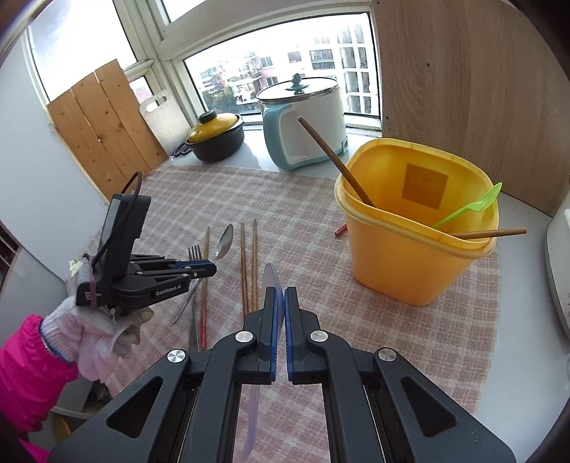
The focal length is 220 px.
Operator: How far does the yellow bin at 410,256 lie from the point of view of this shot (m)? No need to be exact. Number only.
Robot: 0.15
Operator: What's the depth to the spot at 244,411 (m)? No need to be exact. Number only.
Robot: 0.19
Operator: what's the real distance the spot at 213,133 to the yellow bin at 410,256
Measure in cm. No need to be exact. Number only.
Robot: 50
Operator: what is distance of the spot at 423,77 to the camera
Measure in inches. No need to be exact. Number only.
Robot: 10
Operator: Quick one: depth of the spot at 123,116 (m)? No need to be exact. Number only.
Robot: 0.48
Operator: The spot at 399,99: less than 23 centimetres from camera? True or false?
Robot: false
